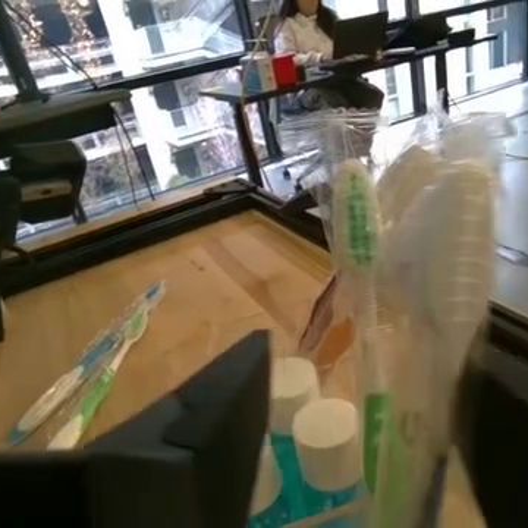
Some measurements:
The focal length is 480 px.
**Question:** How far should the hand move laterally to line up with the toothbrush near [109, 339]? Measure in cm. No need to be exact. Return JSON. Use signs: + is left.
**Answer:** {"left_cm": 18}

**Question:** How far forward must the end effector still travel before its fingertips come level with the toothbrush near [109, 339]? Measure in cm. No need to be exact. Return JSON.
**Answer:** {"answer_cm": 25}

